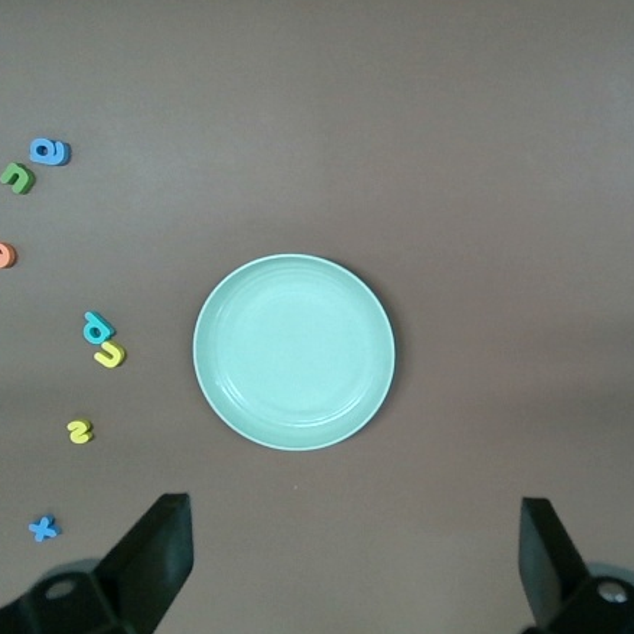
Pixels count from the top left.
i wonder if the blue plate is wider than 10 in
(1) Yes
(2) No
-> (2)
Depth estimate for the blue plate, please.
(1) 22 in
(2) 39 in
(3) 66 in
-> (1)
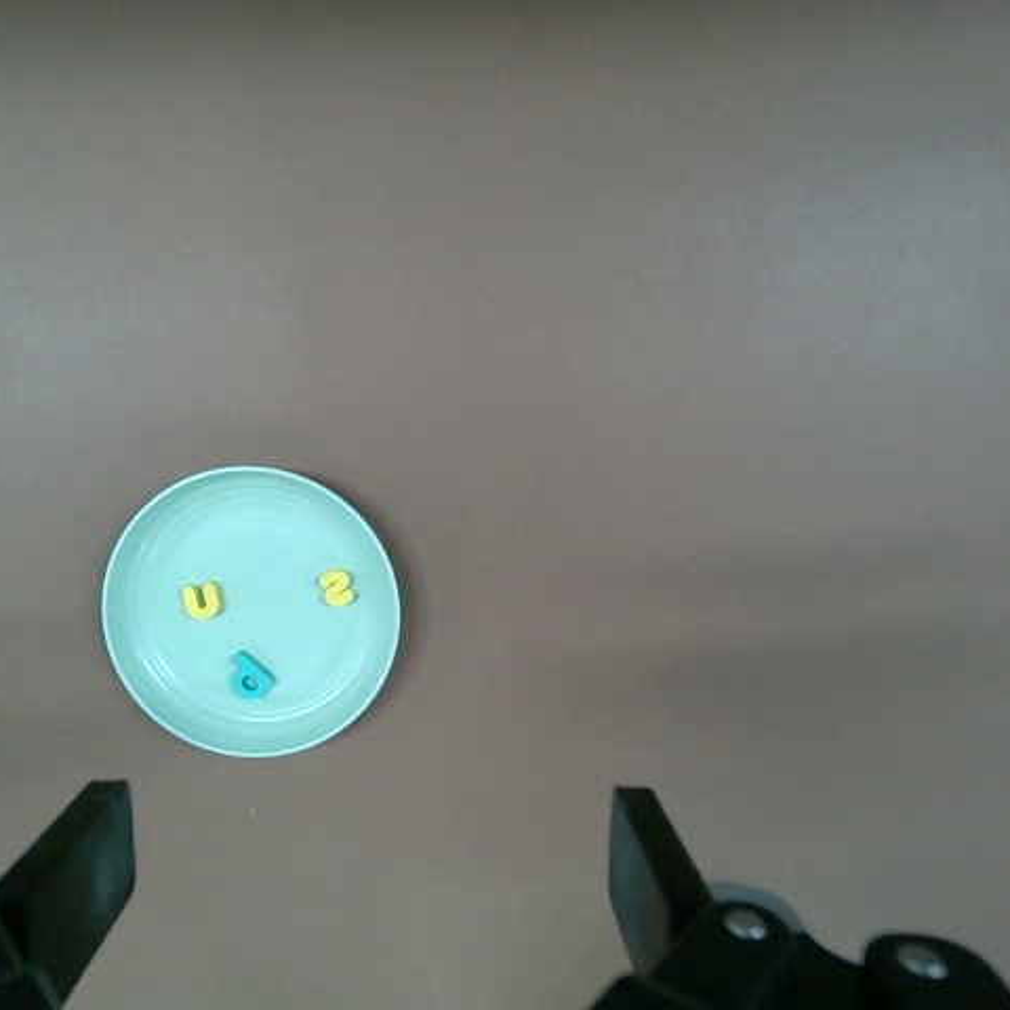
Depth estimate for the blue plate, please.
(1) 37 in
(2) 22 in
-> (2)
